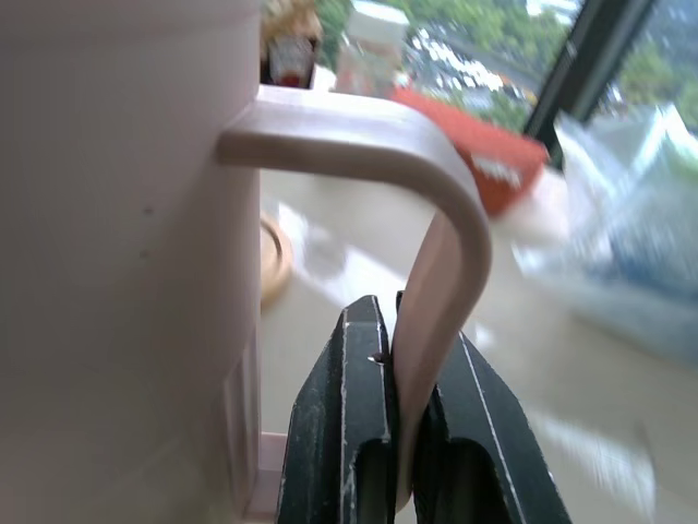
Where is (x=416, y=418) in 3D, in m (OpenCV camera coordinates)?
(0.011, 0.023, 0.063)

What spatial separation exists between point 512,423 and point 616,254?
0.929 ft

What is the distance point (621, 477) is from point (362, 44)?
351mm

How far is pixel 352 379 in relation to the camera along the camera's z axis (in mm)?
64

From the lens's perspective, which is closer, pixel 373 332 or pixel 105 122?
pixel 105 122

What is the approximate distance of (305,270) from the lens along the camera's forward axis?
0.292 metres

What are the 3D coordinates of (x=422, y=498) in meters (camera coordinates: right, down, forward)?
(0.012, 0.035, 0.063)

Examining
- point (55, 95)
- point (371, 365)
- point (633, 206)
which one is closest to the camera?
point (55, 95)

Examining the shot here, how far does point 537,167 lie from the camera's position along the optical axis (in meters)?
0.426

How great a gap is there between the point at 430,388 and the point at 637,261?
0.294m

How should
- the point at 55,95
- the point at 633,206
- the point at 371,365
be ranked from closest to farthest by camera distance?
the point at 55,95
the point at 371,365
the point at 633,206

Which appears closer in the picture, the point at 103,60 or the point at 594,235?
the point at 103,60

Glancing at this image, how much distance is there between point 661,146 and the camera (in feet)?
0.912

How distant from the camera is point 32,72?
4.1 centimetres

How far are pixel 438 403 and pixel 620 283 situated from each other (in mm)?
291

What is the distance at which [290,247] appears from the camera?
0.985ft

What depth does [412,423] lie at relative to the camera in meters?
0.063

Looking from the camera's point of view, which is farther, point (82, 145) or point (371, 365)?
point (371, 365)

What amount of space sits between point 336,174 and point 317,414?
0.108 ft

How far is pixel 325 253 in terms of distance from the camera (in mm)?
310

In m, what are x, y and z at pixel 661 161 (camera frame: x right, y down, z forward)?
(0.202, -0.064, 0.269)

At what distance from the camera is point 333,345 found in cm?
7.3

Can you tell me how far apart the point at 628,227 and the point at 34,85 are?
32.9 centimetres
